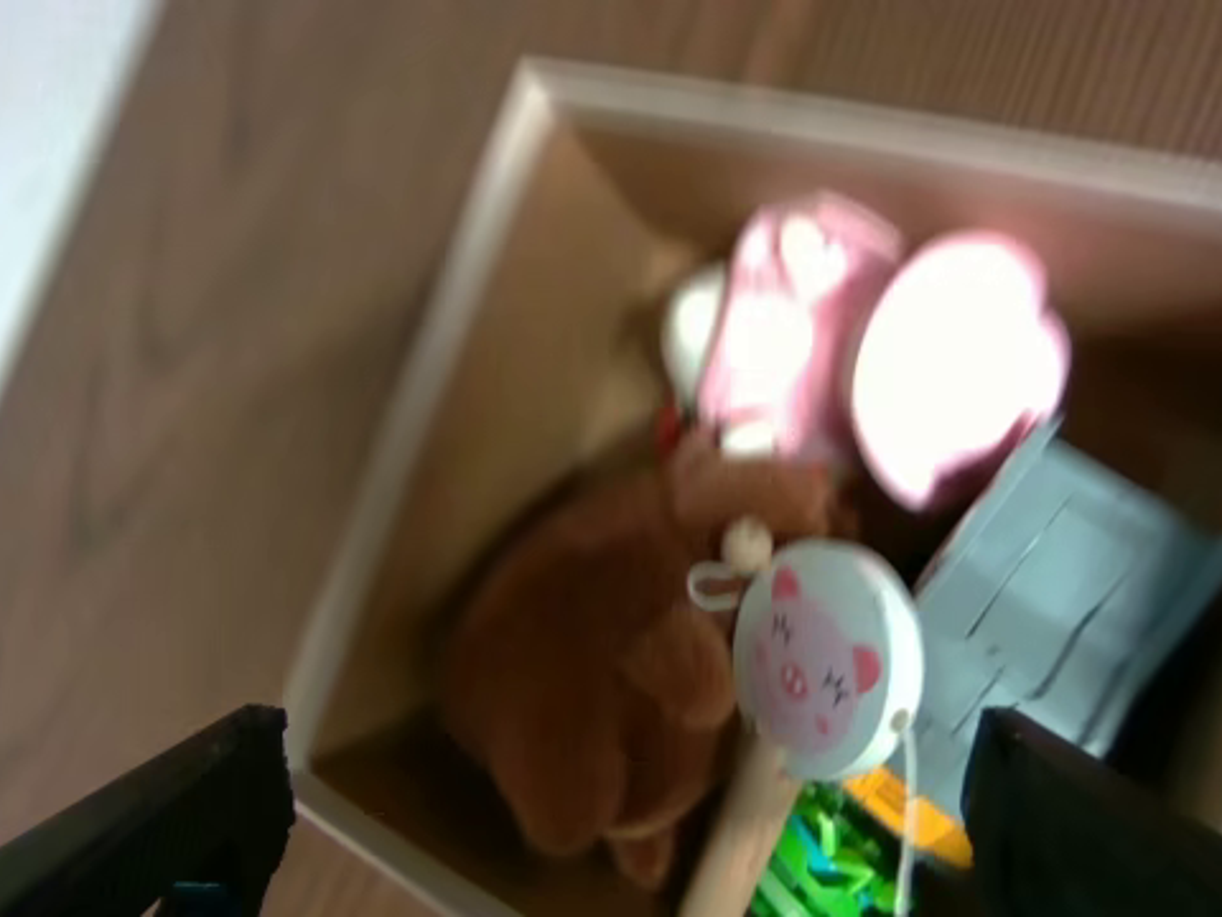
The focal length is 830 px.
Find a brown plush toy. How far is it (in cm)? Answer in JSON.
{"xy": [589, 661], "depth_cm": 19.8}
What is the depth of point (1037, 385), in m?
0.201
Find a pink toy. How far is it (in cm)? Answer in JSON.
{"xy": [968, 352], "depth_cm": 20.0}
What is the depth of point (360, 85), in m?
0.370
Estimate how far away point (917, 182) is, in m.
0.187
